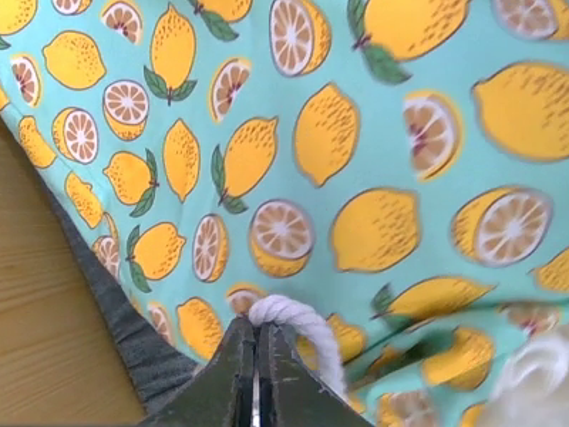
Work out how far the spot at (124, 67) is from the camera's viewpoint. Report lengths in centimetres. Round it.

19 cm

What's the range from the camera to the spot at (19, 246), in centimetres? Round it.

22 cm

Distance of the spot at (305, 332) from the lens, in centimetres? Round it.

14 cm

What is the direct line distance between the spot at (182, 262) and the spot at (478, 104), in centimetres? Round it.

10 cm

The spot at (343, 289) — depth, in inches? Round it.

6 in

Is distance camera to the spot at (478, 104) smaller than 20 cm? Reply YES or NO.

YES

